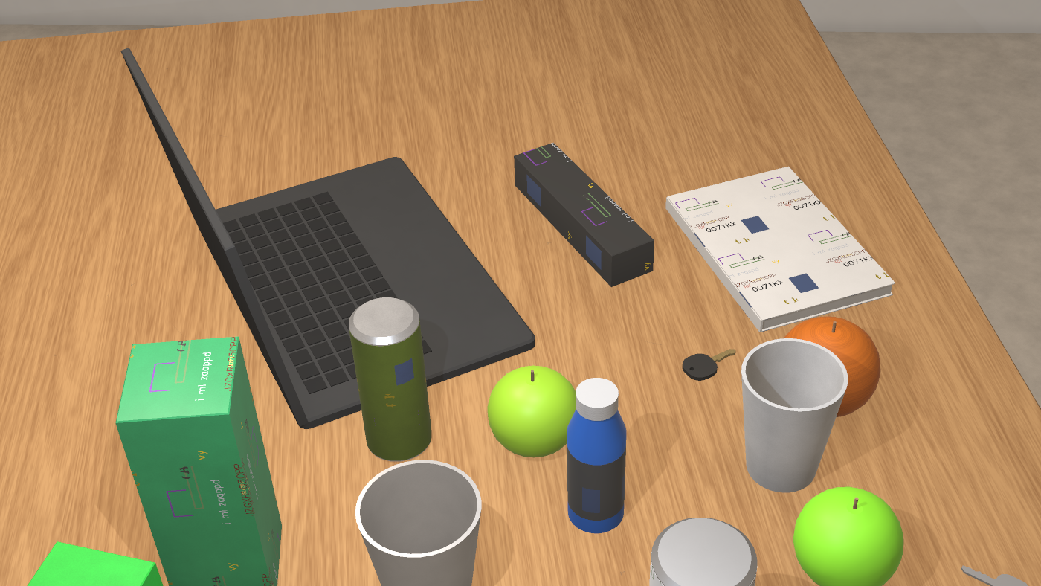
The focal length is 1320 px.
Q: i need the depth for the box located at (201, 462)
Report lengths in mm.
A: ~852 millimeters
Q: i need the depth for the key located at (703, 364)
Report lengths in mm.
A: ~1123 millimeters
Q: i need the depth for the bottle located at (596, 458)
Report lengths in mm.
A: ~939 millimeters
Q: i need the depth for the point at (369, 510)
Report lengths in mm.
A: ~911 millimeters
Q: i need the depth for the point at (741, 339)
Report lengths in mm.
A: ~1151 millimeters
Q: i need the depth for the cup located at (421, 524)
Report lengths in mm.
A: ~953 millimeters
